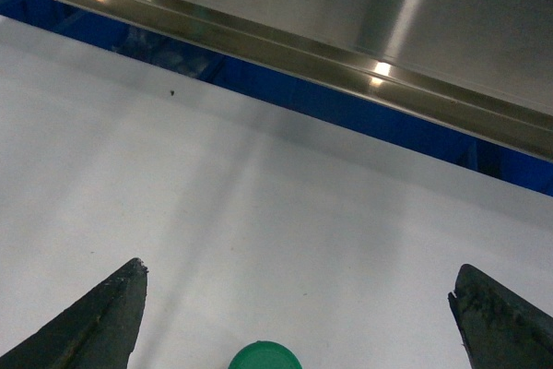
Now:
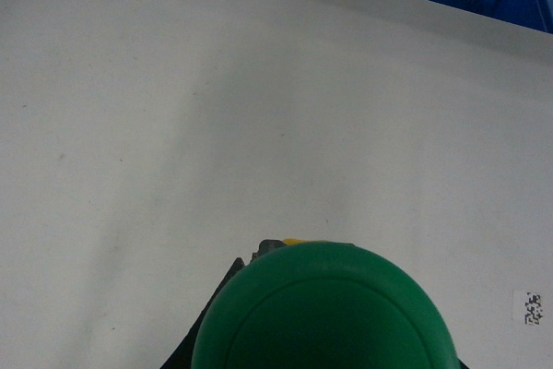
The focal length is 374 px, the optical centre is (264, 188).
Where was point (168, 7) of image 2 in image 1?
[212, 157]
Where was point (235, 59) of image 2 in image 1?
[266, 212]
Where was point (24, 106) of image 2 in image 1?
[82, 252]
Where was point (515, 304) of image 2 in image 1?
out of view
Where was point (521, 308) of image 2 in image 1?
out of view
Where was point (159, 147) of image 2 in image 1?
[193, 300]
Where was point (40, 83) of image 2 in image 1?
[97, 229]
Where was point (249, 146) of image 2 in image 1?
[272, 304]
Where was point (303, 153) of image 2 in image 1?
[321, 314]
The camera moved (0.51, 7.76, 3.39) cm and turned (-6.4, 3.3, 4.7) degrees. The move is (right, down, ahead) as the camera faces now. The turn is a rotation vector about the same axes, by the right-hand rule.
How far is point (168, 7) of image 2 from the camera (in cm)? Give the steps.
Same point in image 1: (212, 157)
Lens distortion: small
With the camera's turn undone = (212, 157) rotated by (6.4, -3.3, -4.7) degrees = (185, 119)
Parallax in y = 119 - 7 = 112 px
Pixels from centre = 119 - 188 = -69 px
Depth = (focal length * move down - pixels from centre * move ahead) / parallax = (374 * 7.76 - (-69) * 3.39) / 112 = (2902.24 - (-233.91)) / 112 = 3136.15 / 112 = 28.0 cm
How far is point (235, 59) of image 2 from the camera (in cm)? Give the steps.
Same point in image 1: (266, 212)
Lens distortion: small
With the camera's turn undone = (266, 212) rotated by (6.4, -3.3, -4.7) degrees = (245, 171)
Parallax in y = 171 - 59 = 112 px
Pixels from centre = 171 - 188 = -17 px
Depth = (focal length * move down - pixels from centre * move ahead) / parallax = (374 * 7.76 - (-17) * 3.39) / 112 = (2902.24 - (-57.63)) / 112 = 2959.87 / 112 = 26.4 cm
